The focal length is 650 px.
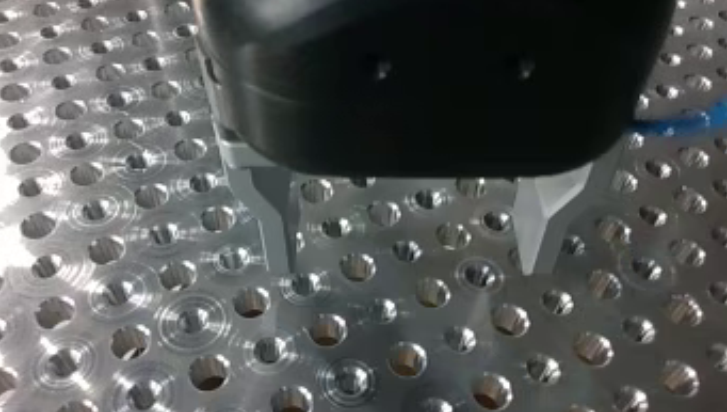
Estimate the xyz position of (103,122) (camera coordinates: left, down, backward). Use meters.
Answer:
(0.079, -0.025, -0.198)

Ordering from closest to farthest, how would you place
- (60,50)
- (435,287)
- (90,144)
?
(435,287), (90,144), (60,50)

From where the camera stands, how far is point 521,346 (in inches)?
6.13

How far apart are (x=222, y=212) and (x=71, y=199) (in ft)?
0.135

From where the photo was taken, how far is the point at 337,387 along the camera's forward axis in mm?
146

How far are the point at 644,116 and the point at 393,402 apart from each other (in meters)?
0.134

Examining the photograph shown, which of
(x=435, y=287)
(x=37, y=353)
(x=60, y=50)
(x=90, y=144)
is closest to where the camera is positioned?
(x=37, y=353)

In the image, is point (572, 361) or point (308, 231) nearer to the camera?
point (572, 361)

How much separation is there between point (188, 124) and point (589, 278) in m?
0.125

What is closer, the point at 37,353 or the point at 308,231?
the point at 37,353

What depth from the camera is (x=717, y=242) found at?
18.2 centimetres

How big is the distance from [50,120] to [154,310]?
79 mm

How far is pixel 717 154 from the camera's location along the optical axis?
0.672 ft

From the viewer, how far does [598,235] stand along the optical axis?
180 millimetres

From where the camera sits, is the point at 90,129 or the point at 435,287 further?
the point at 90,129

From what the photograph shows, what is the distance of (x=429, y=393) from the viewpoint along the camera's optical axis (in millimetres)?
147

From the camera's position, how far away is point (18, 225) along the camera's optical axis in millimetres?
171

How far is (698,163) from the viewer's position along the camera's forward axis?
0.205 metres

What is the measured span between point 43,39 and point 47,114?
39 millimetres

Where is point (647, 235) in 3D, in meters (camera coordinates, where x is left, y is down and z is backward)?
(-0.079, 0.008, -0.181)

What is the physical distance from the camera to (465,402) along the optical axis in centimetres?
14.6

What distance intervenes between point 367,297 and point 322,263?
0.61 inches

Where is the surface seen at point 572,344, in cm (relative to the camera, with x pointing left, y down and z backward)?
(-5.1, 3.4, -15.7)
